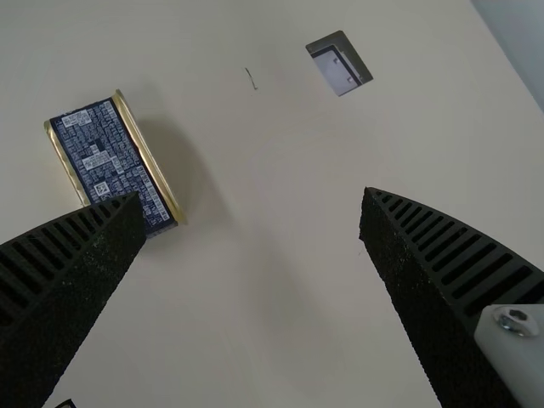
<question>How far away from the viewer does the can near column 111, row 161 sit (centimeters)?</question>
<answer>about 20.3 cm</answer>
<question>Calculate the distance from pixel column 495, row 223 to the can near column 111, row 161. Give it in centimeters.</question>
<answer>about 37.1 cm</answer>
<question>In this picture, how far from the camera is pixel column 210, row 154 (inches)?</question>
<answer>about 11.1 in</answer>
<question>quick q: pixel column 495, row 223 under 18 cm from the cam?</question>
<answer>no</answer>
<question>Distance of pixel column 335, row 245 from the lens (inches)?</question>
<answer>about 11.7 in</answer>
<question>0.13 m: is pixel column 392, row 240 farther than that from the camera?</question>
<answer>no</answer>
